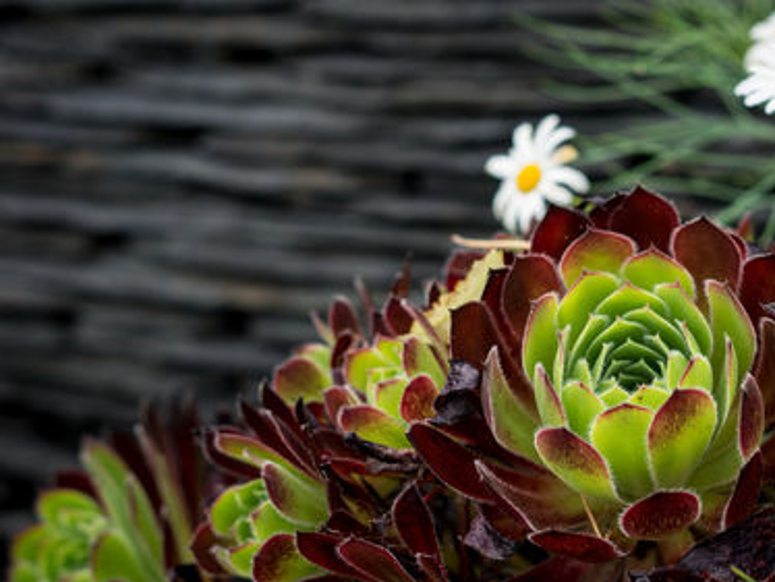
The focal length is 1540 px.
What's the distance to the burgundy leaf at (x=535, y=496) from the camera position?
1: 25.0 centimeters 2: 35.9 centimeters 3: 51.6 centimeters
3
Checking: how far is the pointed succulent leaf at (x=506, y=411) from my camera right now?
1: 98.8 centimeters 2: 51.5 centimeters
2
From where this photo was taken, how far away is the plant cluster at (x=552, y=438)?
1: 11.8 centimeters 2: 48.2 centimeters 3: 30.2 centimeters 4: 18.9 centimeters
2
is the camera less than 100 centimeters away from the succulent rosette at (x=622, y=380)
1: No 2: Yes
2
